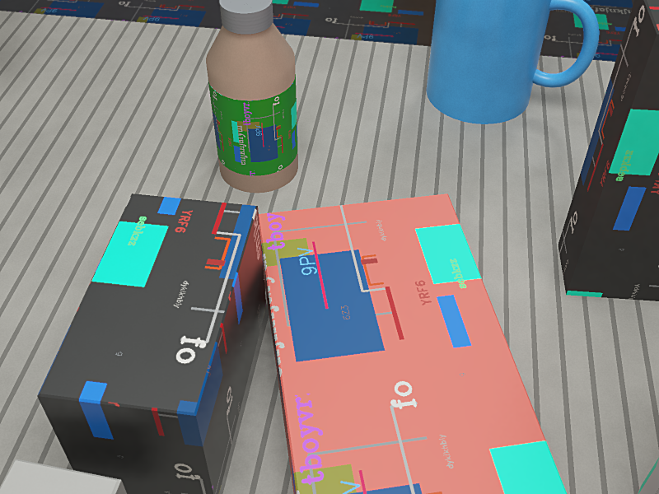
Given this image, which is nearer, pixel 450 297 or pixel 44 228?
pixel 450 297

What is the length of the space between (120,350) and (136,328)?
0.040 ft

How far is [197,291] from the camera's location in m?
0.35

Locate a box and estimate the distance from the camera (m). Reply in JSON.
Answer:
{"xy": [161, 347], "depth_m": 0.326}

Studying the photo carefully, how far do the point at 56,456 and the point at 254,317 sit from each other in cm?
11.9

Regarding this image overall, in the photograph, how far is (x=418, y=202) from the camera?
1.482 ft

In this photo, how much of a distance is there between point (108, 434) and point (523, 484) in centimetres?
17.7

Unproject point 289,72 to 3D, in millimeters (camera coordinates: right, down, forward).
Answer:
(-24, -104, 463)

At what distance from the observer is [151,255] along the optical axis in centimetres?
36.3

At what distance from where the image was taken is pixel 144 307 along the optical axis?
34.1 cm

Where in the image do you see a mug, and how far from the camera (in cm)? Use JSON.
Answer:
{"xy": [497, 56], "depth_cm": 52.4}

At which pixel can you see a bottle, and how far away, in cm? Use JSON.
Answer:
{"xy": [253, 98], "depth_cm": 45.8}

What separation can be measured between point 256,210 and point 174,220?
0.04 meters

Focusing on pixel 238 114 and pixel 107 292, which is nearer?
pixel 107 292

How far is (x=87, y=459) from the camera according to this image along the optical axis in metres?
0.34

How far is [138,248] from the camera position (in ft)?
1.20

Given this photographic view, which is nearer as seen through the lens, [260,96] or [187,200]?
[187,200]

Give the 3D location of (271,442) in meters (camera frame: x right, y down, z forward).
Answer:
(-0.029, 0.097, 0.385)

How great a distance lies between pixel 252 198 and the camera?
509mm

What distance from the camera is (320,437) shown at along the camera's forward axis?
1.131 feet
